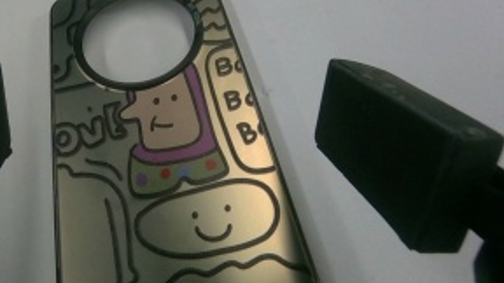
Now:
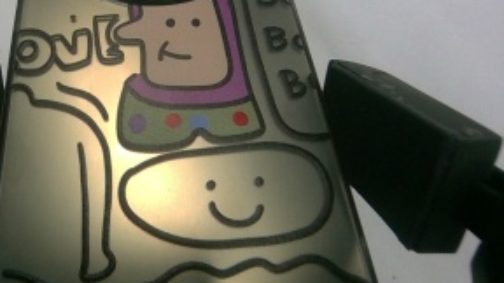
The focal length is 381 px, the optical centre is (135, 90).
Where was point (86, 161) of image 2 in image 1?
moved
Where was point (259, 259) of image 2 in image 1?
moved
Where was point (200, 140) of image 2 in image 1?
moved
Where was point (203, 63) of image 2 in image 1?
moved
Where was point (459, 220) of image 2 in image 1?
on the gripper
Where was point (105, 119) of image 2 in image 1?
moved
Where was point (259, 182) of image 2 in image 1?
moved
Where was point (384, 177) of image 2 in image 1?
on the gripper
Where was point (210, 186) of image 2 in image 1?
moved
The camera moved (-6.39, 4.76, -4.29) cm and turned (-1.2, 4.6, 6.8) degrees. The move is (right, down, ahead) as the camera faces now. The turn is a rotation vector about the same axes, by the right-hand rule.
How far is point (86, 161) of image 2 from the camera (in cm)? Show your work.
Match in image 1: it moved, so can't triangulate
Depth ≈ 7.6 cm
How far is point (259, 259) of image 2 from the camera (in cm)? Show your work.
Match in image 1: it moved, so can't triangulate
Depth ≈ 6.6 cm
